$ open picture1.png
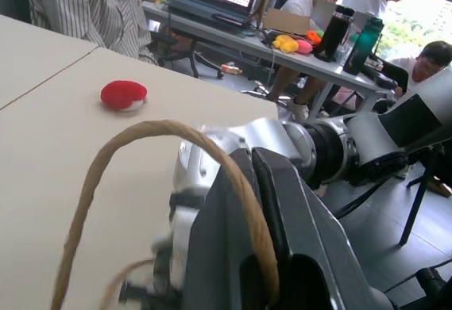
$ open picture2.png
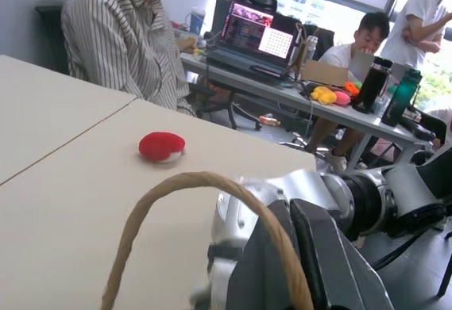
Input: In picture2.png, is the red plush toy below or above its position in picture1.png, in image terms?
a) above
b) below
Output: b)
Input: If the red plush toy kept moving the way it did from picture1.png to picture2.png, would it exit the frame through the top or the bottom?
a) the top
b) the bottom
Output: b)
